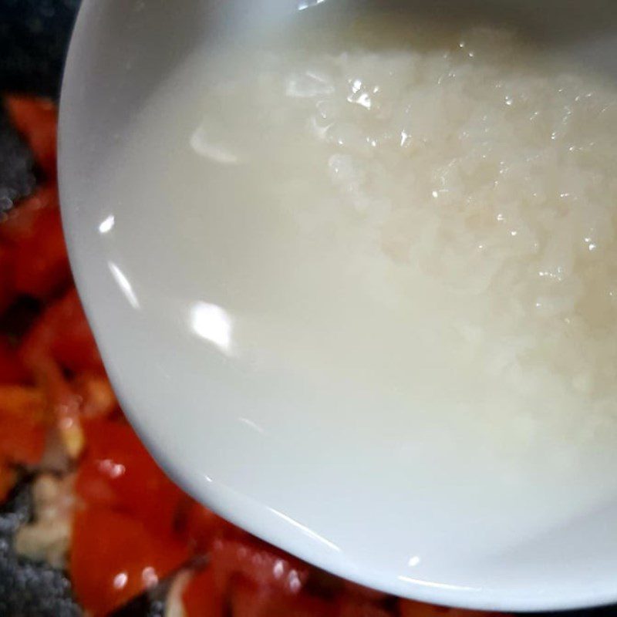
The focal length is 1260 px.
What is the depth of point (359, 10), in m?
0.20
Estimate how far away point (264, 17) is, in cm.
19.9
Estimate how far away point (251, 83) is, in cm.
19.9
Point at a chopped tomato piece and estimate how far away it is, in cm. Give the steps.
Position in the image: (126, 477)
Opposite edges: (84, 423), (173, 528)
Size in the image = sqrt((173 - 84)^2 + (528 - 423)^2) = 138 px
Physical size: about 2.7 cm
Depth = focal length * physical size / size in the image = 1260 * 2.7 / 138 = 24.7 cm
